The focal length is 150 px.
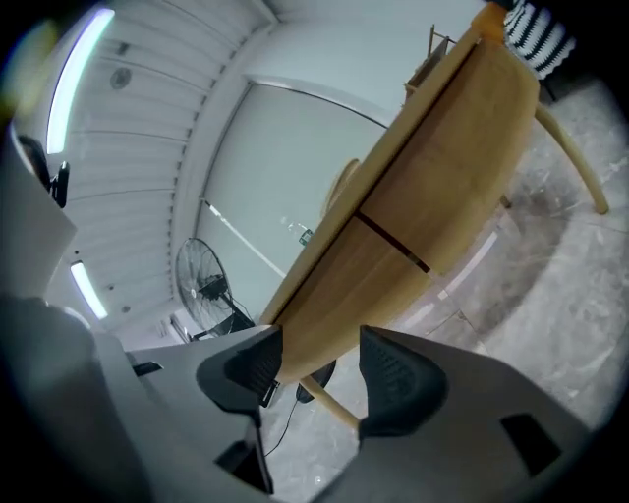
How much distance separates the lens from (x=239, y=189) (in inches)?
68.97

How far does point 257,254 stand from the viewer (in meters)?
1.898

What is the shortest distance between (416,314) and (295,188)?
4.904ft

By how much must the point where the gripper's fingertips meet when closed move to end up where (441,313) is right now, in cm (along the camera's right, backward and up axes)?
(46.2, -32.3, -17.2)

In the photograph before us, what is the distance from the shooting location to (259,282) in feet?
6.584

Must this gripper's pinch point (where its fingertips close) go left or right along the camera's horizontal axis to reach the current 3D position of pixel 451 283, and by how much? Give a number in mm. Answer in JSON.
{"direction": "right", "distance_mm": 543}

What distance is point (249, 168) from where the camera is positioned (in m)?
1.627

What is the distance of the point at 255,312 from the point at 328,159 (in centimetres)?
238.5

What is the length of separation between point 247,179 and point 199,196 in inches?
44.85

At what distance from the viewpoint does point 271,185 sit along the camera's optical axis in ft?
5.183

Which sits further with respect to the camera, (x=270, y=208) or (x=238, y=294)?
(x=238, y=294)

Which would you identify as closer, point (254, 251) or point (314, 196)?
point (314, 196)

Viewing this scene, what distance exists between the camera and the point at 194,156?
159.1 cm

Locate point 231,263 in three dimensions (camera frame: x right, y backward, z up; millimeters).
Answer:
(-1331, -2136, -179)

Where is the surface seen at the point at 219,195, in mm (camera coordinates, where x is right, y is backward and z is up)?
(-1441, -1907, 834)

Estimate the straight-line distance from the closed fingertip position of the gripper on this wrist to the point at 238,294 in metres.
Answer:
2.603

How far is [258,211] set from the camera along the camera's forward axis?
1.724 metres

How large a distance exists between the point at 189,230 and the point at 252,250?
1558mm

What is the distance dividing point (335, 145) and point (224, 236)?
6.345 ft

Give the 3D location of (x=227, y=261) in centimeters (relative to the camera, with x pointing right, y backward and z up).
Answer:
(-142.1, -216.3, -15.1)

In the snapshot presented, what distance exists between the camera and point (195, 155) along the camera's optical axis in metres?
1.590

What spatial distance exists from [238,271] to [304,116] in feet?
7.262

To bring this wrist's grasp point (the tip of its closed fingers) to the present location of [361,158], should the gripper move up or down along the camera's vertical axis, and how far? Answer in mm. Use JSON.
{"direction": "up", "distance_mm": 913}

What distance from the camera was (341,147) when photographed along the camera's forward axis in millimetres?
1243

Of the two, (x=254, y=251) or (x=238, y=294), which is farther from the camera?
(x=238, y=294)
